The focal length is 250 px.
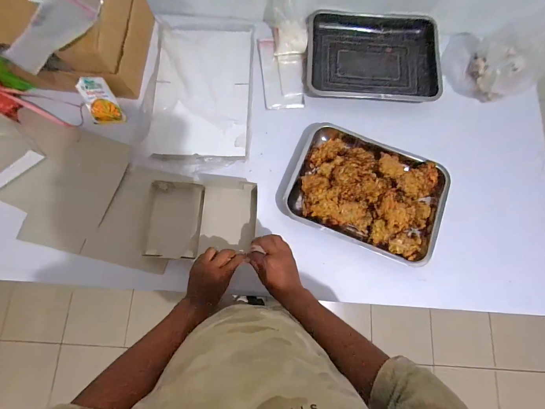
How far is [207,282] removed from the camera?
44.2 centimetres

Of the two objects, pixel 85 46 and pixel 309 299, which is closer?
pixel 309 299

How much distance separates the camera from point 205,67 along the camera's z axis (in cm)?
63.2

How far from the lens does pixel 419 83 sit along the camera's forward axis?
25.06 inches

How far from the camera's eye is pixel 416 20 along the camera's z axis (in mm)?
640

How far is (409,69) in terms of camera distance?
0.651m

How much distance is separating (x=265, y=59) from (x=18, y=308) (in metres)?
1.511

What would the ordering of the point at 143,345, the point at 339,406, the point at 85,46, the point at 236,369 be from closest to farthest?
the point at 339,406
the point at 236,369
the point at 143,345
the point at 85,46

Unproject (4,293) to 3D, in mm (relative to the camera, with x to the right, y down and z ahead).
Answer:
(-1200, 396, 1104)

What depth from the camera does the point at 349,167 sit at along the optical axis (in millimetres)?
559

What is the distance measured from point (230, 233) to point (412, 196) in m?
0.443

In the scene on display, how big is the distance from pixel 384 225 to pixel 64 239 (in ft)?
2.426

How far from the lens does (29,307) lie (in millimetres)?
1144

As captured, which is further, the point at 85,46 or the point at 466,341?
the point at 466,341

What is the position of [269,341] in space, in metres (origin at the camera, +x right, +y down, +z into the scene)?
(-0.003, 0.157, 0.284)

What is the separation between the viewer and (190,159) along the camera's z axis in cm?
59.8

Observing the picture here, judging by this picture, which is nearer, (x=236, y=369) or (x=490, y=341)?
(x=236, y=369)

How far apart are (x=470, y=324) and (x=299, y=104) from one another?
1.433 meters

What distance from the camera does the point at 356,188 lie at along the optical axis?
54.8cm

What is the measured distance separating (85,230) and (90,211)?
4.4 centimetres

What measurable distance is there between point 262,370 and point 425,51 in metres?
0.792

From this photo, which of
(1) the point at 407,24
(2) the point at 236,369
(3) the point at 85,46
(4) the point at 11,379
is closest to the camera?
(2) the point at 236,369

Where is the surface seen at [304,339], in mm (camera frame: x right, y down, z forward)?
(42, 182, 332)
